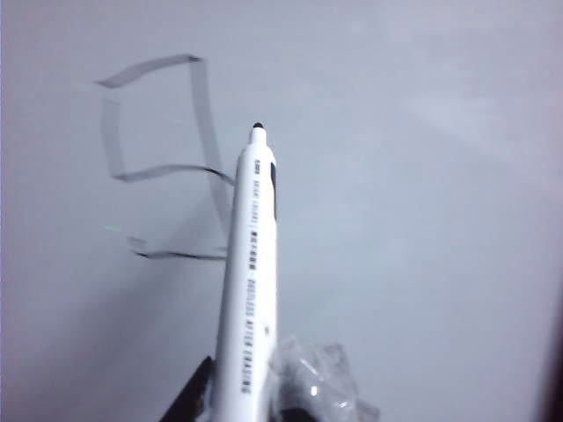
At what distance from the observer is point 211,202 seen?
28.0 centimetres

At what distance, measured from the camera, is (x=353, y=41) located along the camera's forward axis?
0.753ft

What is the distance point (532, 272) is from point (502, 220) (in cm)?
5.0

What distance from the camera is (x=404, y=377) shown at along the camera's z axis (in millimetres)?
342

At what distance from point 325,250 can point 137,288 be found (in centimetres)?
15.1

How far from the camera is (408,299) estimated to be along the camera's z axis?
0.303 m

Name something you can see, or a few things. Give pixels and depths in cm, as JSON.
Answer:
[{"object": "marker pen", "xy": [251, 281], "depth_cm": 10.3}, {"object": "board", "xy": [422, 176], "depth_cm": 26.1}]

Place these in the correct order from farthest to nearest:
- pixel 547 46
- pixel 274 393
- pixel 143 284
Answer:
1. pixel 143 284
2. pixel 547 46
3. pixel 274 393

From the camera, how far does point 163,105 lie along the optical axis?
253mm

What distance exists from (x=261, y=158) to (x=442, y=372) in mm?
287

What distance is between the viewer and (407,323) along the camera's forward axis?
1.031 feet

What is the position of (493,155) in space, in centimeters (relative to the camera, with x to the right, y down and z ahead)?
(13.1, -3.5, 25.4)

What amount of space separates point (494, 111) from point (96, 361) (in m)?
0.370

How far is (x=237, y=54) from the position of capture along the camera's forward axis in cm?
23.8

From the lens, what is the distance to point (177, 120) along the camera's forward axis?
0.840ft

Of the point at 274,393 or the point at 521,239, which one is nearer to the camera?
the point at 274,393

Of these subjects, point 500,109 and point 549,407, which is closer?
point 500,109

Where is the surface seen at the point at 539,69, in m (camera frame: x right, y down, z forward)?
(0.147, -0.081, 0.233)
